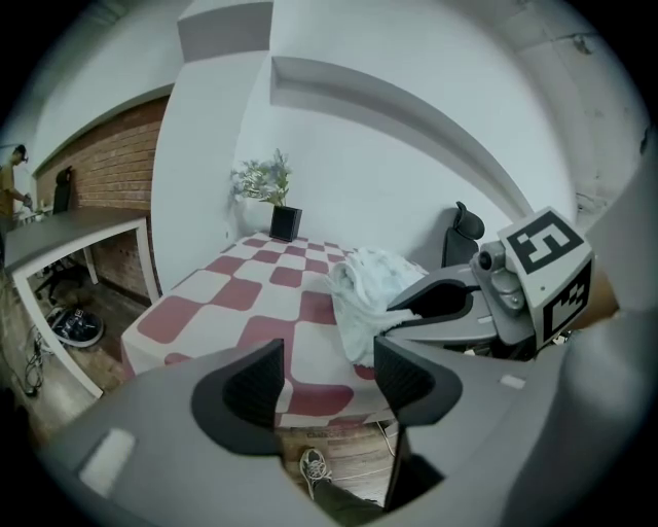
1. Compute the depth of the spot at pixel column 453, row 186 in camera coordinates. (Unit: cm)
70.3
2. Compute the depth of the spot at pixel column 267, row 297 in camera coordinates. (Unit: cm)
24.4
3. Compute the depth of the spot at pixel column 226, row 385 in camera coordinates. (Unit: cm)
5.0
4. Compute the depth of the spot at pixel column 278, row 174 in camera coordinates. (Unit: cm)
40.6
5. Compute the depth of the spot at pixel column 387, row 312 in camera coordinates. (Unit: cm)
15.5
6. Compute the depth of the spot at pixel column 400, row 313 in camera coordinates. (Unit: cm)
14.5
